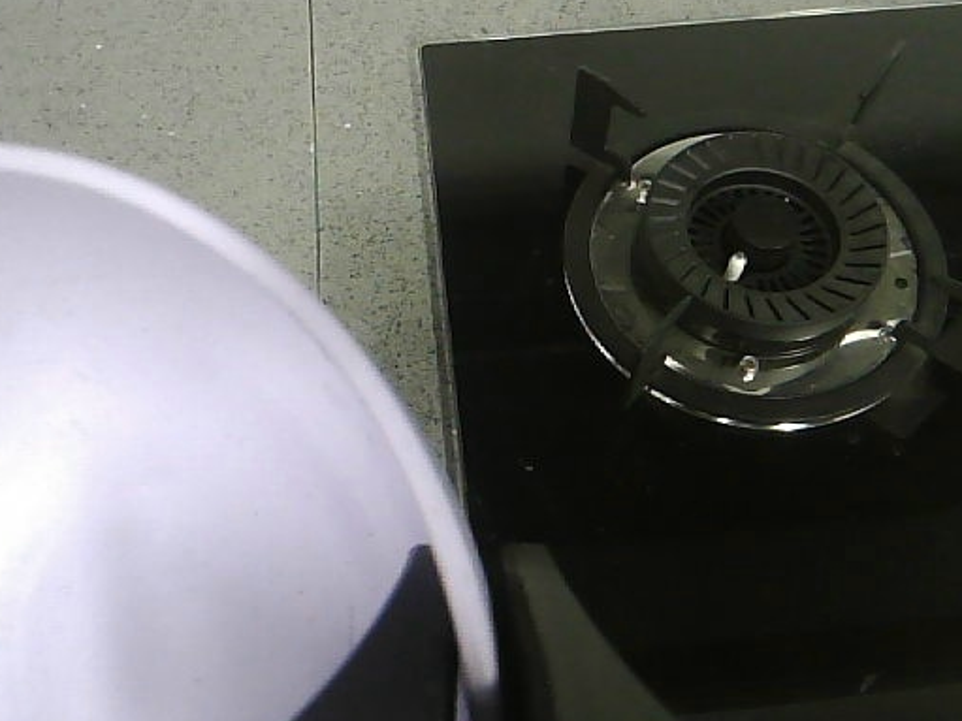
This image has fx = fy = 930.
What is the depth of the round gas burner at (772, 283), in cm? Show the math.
True size ≈ 16.1 cm
Edges: (570, 227), (914, 323)
Apparent size = √((914 - 570)² + (323 - 227)²) = 357 px
Distance = focal length × true size / apparent size = 930 × 16.1 / 357 = 41.9 cm
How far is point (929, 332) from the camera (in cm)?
41.5
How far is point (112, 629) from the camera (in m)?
0.158
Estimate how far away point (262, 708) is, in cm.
14.9
